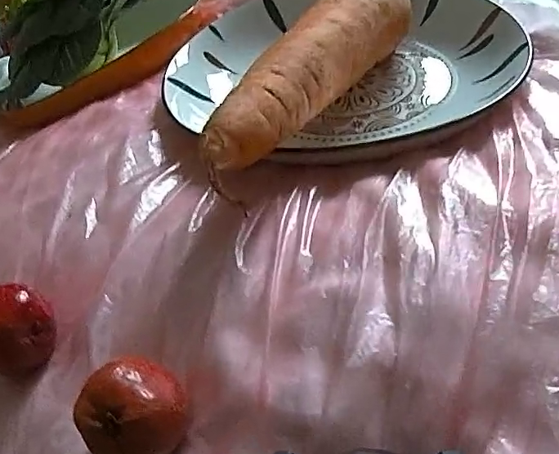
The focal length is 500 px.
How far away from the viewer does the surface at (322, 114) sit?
About 9.0 inches.

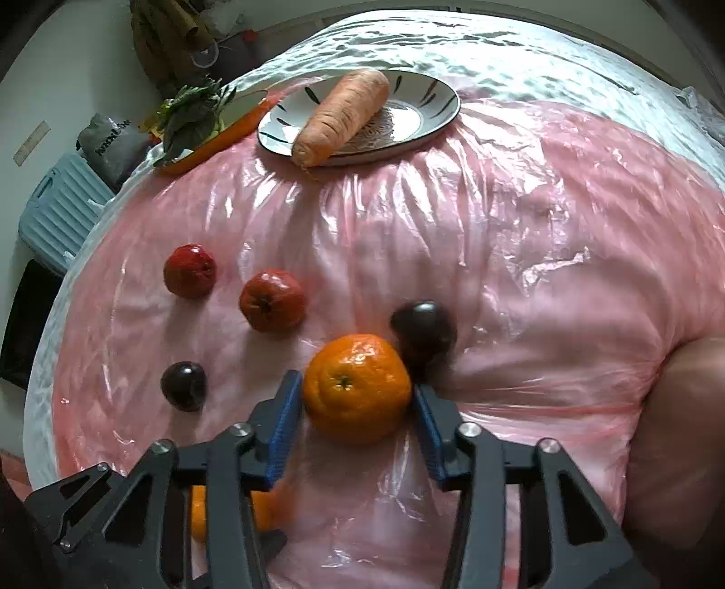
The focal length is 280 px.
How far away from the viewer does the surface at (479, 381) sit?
About 4.1 inches.

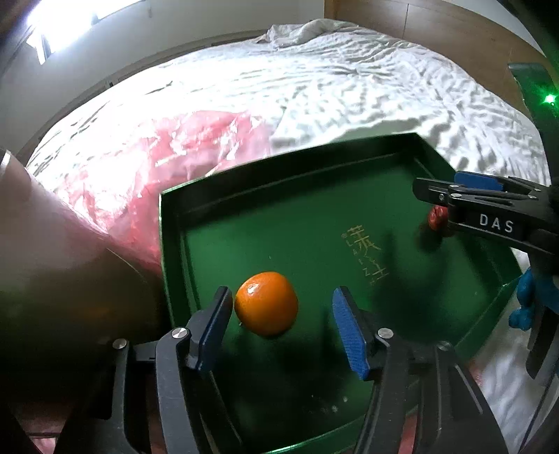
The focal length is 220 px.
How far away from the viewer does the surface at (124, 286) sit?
About 3.5 inches.

